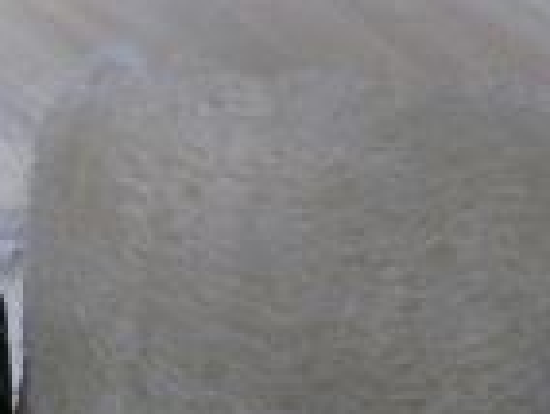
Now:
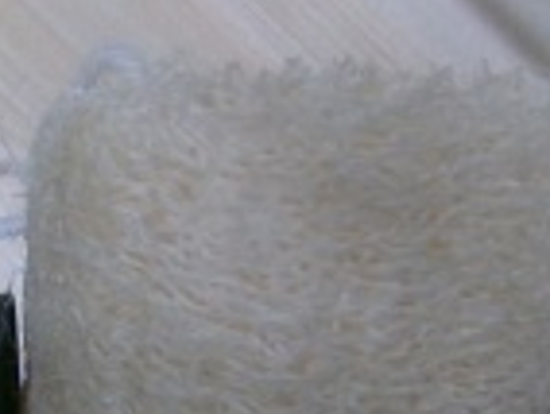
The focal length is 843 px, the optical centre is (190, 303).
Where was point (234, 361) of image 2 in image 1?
moved
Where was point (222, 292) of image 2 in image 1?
moved
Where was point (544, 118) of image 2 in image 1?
moved
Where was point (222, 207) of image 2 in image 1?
moved
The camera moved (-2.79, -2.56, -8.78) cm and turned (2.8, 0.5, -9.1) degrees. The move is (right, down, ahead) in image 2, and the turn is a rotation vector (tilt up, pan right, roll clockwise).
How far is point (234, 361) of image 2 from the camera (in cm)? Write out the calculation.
Same point in image 1: it moved, so can't triangulate
Estimated depth ≈ 7.4 cm
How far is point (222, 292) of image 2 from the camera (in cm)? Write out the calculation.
Same point in image 1: it moved, so can't triangulate
Estimated depth ≈ 7.3 cm
